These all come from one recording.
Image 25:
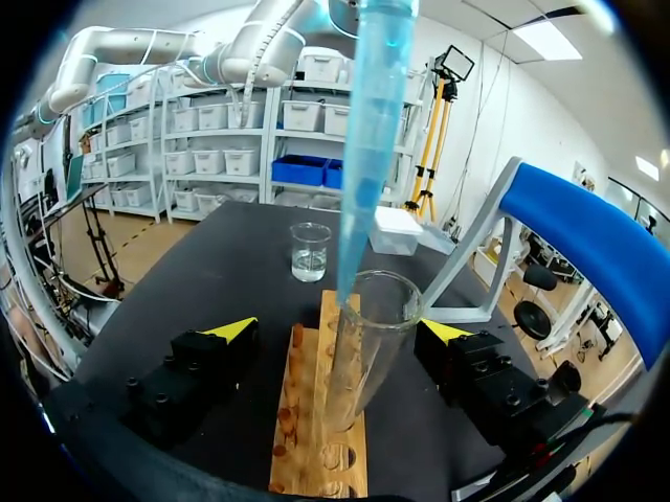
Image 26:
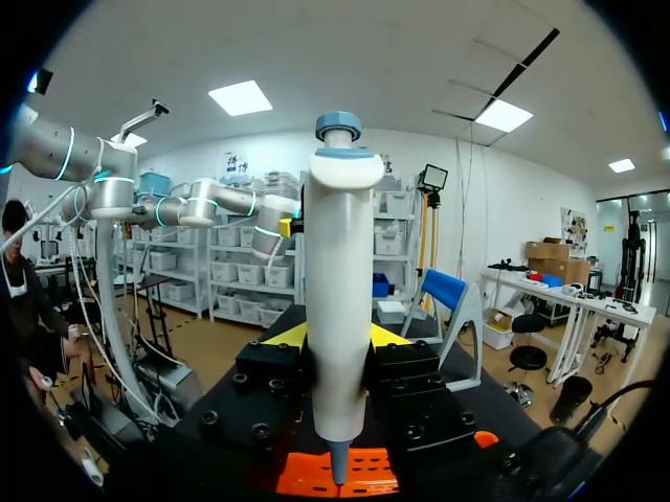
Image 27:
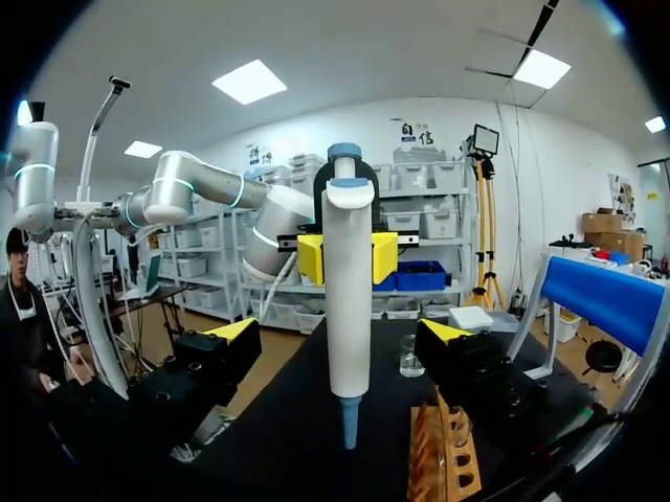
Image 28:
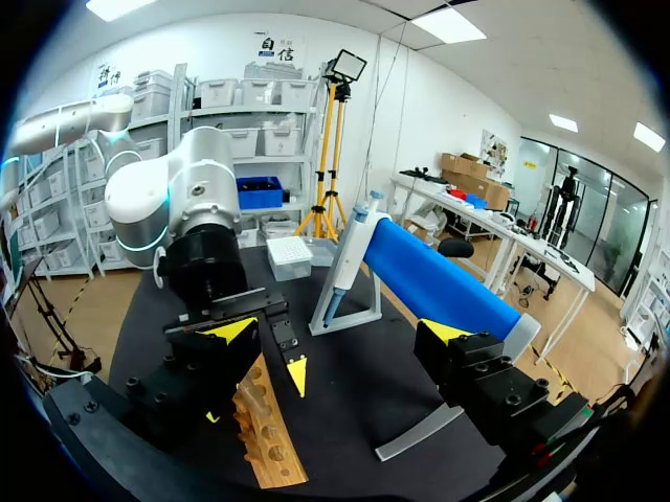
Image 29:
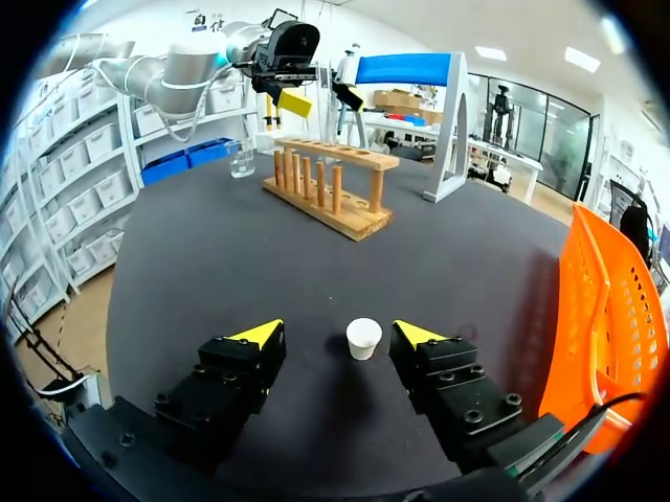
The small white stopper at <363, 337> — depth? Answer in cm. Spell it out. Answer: Twelve centimetres
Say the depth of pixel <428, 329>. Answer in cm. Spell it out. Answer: Fifteen centimetres
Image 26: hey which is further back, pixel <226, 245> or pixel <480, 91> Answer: Pixel <226, 245>
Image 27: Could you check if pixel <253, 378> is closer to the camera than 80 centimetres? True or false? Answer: False
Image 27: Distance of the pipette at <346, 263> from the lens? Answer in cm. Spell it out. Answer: Ten centimetres
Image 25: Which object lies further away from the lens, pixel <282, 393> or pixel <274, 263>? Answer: Pixel <274, 263>
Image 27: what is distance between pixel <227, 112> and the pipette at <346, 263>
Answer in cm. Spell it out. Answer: Three hundred one centimetres
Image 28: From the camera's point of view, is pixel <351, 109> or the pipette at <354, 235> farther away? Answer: Pixel <351, 109>
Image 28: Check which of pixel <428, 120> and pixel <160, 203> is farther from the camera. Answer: Pixel <428, 120>
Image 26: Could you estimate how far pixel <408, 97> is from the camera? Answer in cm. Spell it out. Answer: One hundred ninety-two centimetres
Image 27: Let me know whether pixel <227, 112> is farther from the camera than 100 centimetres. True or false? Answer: True
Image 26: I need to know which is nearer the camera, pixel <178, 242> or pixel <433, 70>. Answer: Pixel <433, 70>
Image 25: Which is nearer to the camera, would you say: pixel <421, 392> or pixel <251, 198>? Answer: Pixel <421, 392>
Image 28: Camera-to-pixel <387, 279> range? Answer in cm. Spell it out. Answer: Twenty-six centimetres
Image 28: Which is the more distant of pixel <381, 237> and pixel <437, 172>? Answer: Pixel <437, 172>
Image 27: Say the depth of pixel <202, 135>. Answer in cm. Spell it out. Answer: Two hundred fifty-eight centimetres
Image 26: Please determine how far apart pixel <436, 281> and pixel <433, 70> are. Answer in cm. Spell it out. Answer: One hundred ninety-three centimetres
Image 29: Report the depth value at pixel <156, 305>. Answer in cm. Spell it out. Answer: Sixteen centimetres
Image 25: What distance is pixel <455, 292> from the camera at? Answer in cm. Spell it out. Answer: Thirty-nine centimetres
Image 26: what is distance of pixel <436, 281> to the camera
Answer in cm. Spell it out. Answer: Fifty-seven centimetres
